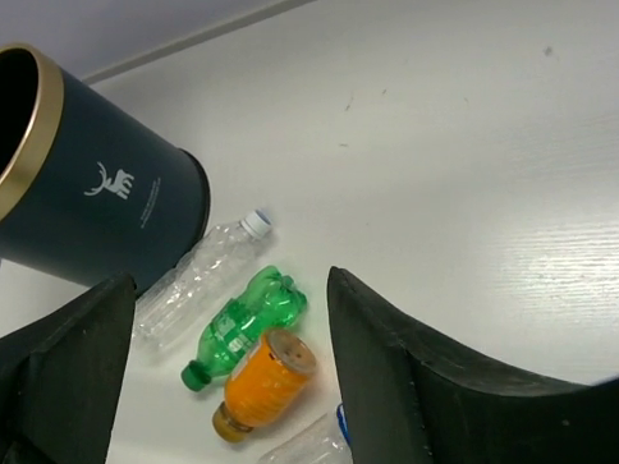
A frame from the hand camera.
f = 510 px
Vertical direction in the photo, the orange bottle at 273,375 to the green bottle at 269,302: up.
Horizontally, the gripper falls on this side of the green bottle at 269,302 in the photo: left
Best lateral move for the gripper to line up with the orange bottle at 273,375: right.
